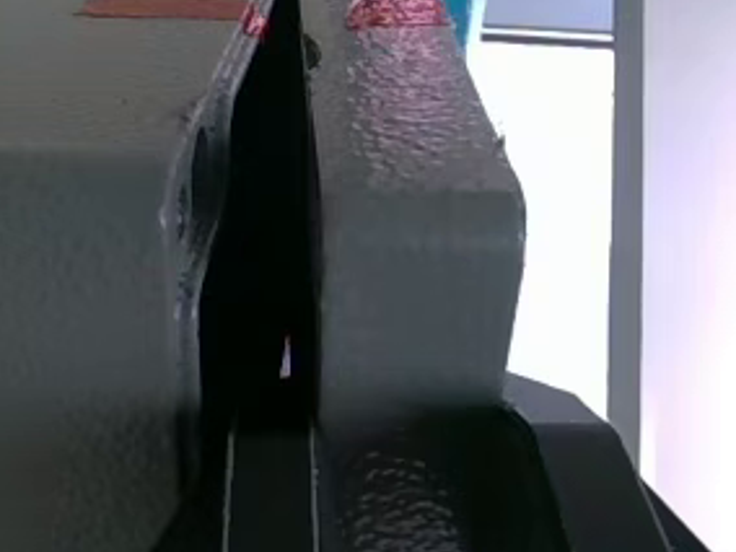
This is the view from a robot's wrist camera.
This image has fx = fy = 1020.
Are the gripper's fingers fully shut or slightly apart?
Slightly apart
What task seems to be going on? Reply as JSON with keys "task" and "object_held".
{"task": "unclear", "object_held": null}
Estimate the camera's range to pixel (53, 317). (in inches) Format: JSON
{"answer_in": 3.1}
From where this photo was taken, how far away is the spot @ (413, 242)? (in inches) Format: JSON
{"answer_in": 3.2}
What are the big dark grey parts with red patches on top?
They look like the two fingers of the gripper holding the camera.
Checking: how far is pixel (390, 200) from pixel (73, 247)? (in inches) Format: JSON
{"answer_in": 1.0}
